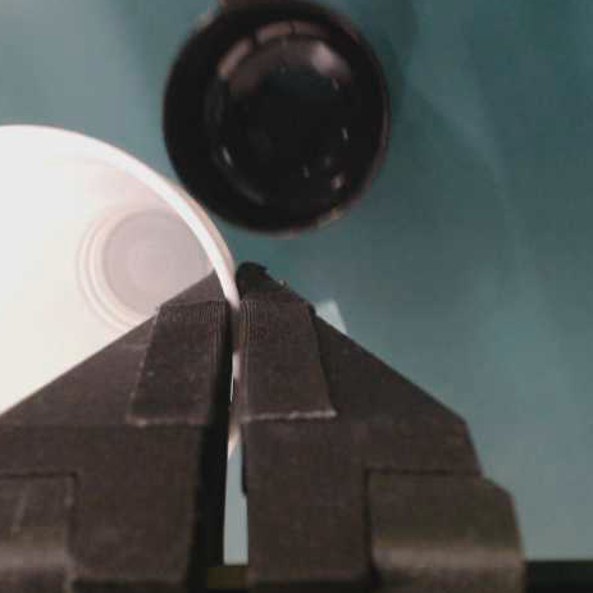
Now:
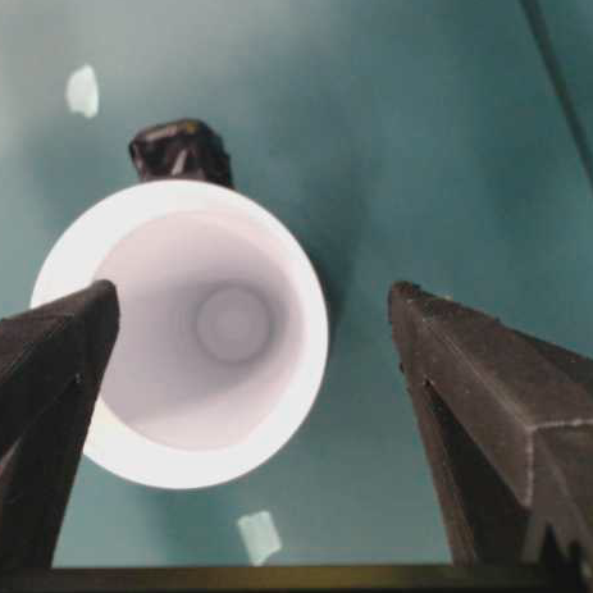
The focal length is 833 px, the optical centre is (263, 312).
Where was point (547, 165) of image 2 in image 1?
out of view
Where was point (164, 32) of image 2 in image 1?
out of view
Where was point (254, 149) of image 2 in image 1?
out of view
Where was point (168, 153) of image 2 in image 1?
out of view
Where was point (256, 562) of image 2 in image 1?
hidden
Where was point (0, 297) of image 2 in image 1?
[76, 114]
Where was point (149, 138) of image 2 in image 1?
out of view
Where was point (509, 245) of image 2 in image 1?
[562, 53]
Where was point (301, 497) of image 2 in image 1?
[359, 294]
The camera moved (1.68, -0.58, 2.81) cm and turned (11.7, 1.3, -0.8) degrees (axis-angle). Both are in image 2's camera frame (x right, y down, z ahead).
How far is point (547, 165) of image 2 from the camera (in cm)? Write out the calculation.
Same point in image 1: out of view, so can't triangulate
Depth by eye ≈ 28.6 cm
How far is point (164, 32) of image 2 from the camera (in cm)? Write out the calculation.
Same point in image 1: out of view, so can't triangulate
Depth by eye ≈ 30.4 cm
